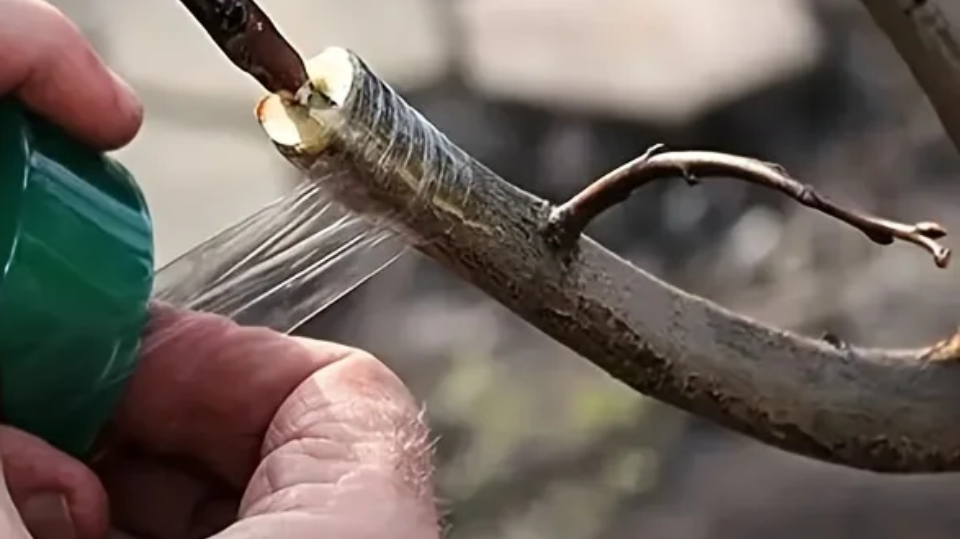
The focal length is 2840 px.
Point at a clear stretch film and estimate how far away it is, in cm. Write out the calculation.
Position in the image: (282, 262)
Endpoints: (154, 294), (396, 236)
Size in pixels = √((396 − 154)² + (294 − 236)²) = 249 px
Actual size ≈ 4.1 cm
Distance from the camera = focal length × actual size / size in pixels = 2840 × 4.1 / 249 = 46.8 cm
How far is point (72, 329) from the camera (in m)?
0.429
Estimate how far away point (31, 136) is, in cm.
43.7
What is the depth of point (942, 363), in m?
0.457
